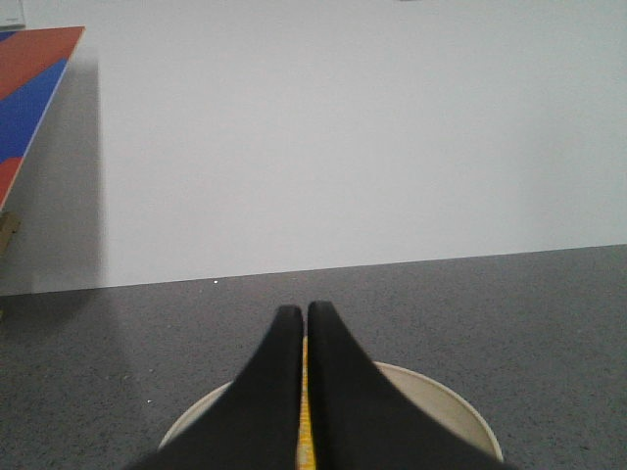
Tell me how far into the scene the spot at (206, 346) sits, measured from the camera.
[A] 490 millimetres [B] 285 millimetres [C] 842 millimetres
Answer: A
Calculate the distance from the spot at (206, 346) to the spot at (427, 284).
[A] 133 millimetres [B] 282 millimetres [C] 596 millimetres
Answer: B
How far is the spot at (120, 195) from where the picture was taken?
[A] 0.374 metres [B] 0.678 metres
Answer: B
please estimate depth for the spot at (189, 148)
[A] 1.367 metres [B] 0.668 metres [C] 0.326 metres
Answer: B
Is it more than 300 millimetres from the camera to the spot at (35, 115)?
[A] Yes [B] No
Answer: A
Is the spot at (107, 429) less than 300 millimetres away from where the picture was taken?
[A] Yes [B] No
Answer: B
